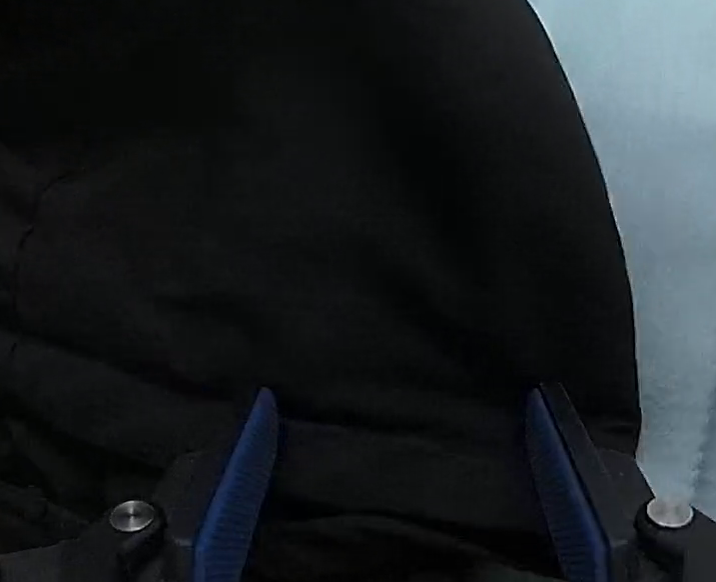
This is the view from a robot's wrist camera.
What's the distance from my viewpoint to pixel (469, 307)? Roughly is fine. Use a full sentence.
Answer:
Measured from the camera, pixel (469, 307) is 0.11 m away.
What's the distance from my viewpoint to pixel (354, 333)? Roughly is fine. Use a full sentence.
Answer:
Measured from the camera, pixel (354, 333) is 0.12 m away.
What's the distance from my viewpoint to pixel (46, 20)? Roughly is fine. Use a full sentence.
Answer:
Measured from the camera, pixel (46, 20) is 0.13 m away.
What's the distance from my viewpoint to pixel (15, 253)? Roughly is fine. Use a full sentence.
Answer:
Measured from the camera, pixel (15, 253) is 0.14 m away.
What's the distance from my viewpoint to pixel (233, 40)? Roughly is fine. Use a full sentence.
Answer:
Measured from the camera, pixel (233, 40) is 0.12 m away.
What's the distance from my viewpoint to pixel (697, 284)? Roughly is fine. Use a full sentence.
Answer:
Measured from the camera, pixel (697, 284) is 0.11 m away.
